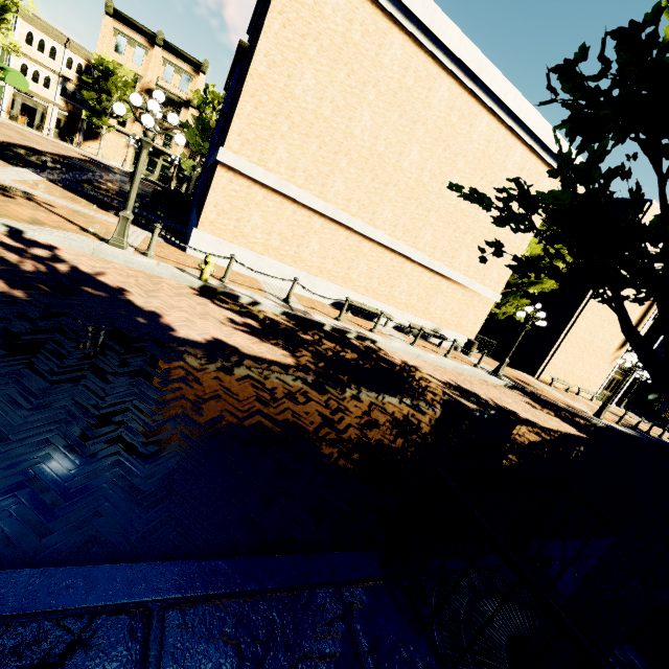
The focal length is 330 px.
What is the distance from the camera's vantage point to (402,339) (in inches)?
541

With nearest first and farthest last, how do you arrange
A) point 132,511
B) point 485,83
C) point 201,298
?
point 132,511, point 201,298, point 485,83

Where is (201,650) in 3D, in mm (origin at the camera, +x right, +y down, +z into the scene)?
(-733, 1738, 1839)

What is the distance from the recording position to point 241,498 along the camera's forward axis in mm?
3086

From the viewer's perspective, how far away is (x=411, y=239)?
14.2 m

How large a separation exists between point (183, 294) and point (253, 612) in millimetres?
6795

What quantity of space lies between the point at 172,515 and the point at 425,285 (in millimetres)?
14372

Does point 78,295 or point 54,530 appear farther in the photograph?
point 78,295

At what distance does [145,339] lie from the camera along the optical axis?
16.5ft

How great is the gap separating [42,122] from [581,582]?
5257 cm

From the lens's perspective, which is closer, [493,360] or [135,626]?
[135,626]

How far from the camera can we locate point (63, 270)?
6027 millimetres

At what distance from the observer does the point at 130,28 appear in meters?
37.2

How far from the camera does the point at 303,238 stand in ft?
41.1

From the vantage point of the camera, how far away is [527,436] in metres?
8.99

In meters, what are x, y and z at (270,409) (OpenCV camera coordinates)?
(-0.90, 1.05, 4.71)

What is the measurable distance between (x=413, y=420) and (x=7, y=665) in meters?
5.91

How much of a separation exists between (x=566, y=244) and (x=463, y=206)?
10.4 meters

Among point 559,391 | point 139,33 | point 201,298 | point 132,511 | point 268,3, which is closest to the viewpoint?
point 132,511

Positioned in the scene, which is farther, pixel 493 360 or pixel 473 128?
pixel 493 360

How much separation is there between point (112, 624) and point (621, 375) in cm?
3355

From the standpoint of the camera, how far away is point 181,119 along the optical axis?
42094mm

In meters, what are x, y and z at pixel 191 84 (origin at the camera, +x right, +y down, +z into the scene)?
(-17.53, -30.76, 41.09)
